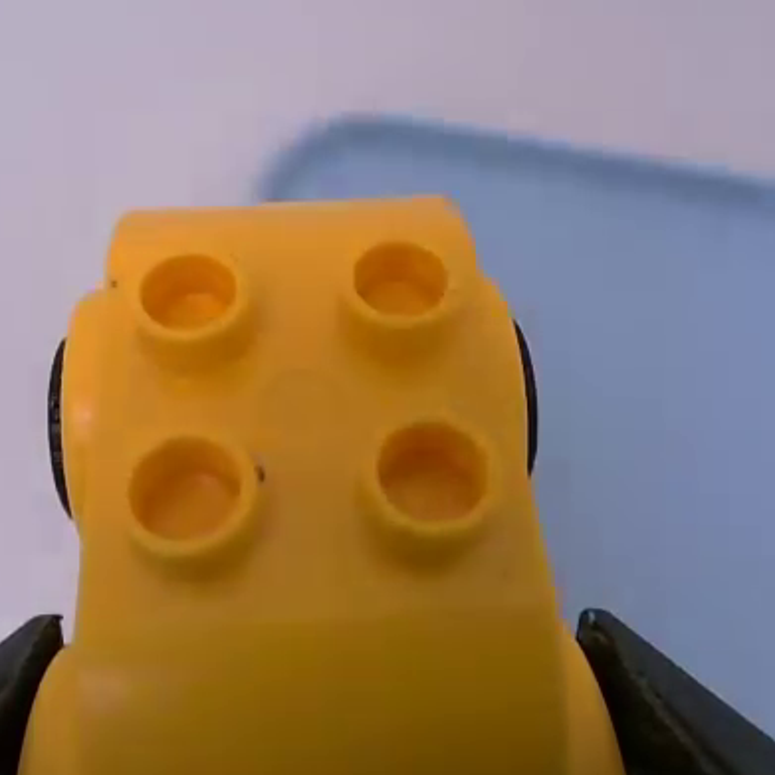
Prompt: What distance is the taxi near 308,524 from the robot's fingertips in centimeters?
Response: 3.3 centimeters.

